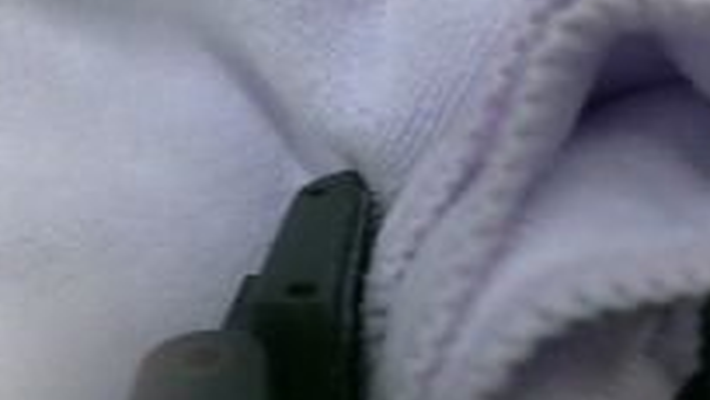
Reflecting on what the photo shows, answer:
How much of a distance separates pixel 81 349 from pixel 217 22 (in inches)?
2.18

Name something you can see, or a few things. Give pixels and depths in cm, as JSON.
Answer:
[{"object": "towel", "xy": [40, 71], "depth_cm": 14.4}]

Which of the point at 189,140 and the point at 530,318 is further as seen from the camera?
the point at 189,140

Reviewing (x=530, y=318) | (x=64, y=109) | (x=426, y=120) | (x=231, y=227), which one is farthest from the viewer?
(x=64, y=109)

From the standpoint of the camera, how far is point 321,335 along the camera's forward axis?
0.241 feet

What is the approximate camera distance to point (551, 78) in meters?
0.075

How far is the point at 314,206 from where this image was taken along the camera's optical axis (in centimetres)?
9.2

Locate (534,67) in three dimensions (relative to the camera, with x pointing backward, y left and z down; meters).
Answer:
(-0.075, -0.018, -0.013)

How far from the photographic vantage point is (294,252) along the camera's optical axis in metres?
0.082

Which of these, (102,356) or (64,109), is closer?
(102,356)

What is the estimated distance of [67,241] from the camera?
0.118 metres

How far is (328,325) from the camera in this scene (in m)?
0.073

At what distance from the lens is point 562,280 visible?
2.80 inches

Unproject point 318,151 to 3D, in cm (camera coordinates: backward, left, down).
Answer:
(-11.0, 0.5, -0.7)

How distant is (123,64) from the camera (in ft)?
0.465

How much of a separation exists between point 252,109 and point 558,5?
6.4 centimetres
